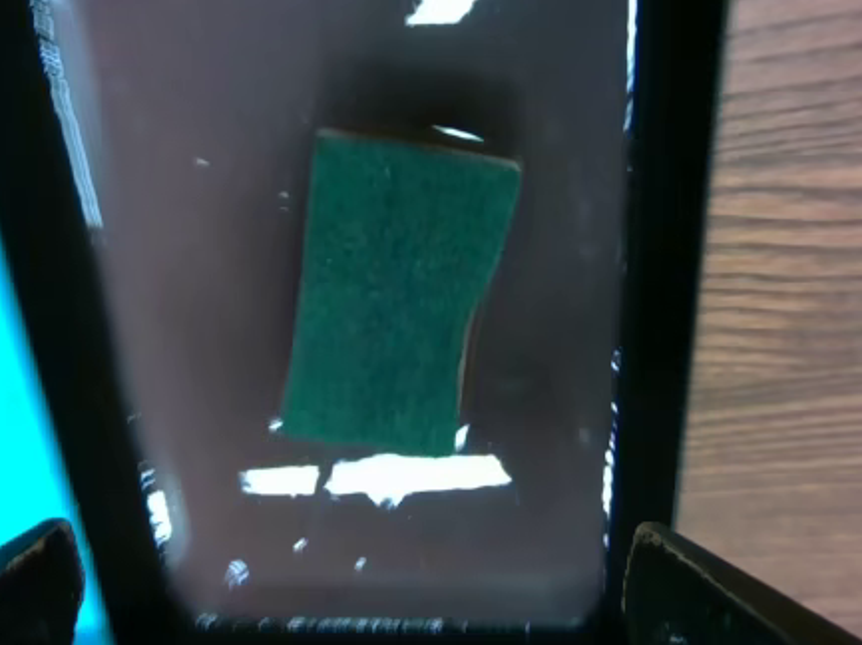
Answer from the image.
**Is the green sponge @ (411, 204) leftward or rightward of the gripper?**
Right.

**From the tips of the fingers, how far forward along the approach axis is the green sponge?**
10.3 cm.

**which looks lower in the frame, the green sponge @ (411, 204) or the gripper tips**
The gripper tips.

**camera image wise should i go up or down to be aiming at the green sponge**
Up.

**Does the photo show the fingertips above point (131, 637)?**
Yes.

